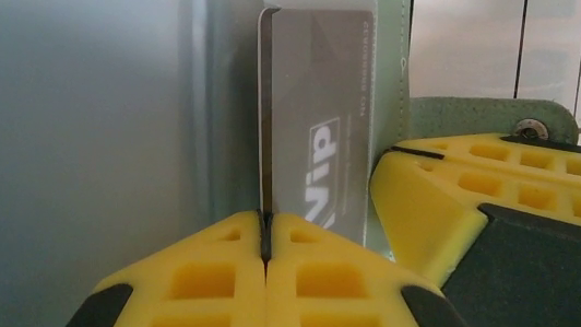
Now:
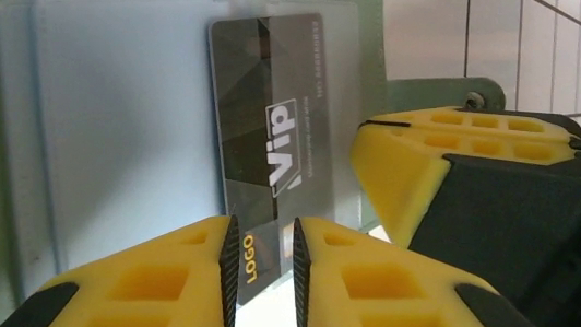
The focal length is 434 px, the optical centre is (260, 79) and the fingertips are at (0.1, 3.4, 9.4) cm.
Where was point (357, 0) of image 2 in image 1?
out of view
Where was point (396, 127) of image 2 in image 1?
[426, 158]
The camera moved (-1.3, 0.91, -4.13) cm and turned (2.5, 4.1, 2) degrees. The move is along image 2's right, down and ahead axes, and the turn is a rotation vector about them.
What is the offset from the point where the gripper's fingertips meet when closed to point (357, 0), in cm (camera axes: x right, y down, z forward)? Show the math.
Match in image 1: out of view, so can't triangulate
Estimated depth ~ 17.8 cm
Right of the camera = (x - centre x) * depth / focal length = (357 - 260) * 17.8 / 434 = 4.0 cm
Down from the camera = (y - centre y) * depth / focal length = (0 - 79) * 17.8 / 434 = -3.2 cm
Offset = (right, down, depth) - fingertips = (4.0, -3.2, 17.8) - (0.1, 3.4, 9.4) = (3.9, -6.6, 8.4) cm
Would the fingertips close on that exact spot? no
